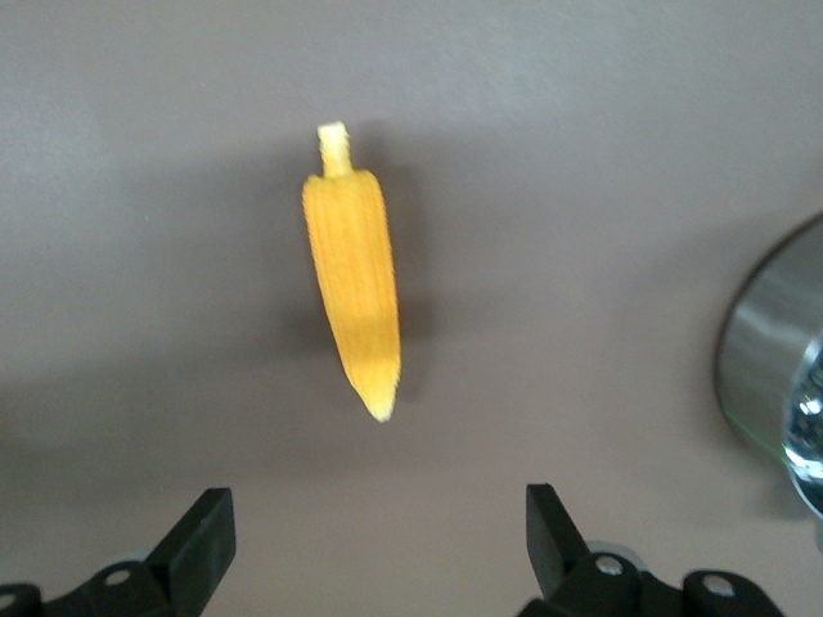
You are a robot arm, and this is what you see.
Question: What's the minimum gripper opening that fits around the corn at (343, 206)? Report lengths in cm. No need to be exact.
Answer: I'd say 5 cm.

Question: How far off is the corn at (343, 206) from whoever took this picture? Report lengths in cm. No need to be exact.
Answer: The corn at (343, 206) sits about 31 cm away.

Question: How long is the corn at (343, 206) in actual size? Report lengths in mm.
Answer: 214 mm end to end.

